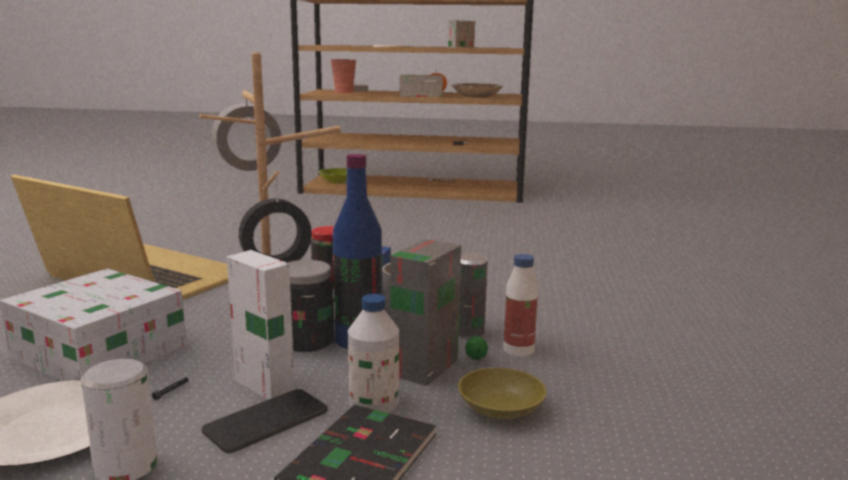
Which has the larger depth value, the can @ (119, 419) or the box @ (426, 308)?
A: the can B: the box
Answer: B
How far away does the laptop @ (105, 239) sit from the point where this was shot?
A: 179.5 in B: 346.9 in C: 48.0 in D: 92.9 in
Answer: C
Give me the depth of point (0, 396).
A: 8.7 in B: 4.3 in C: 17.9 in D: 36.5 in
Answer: D
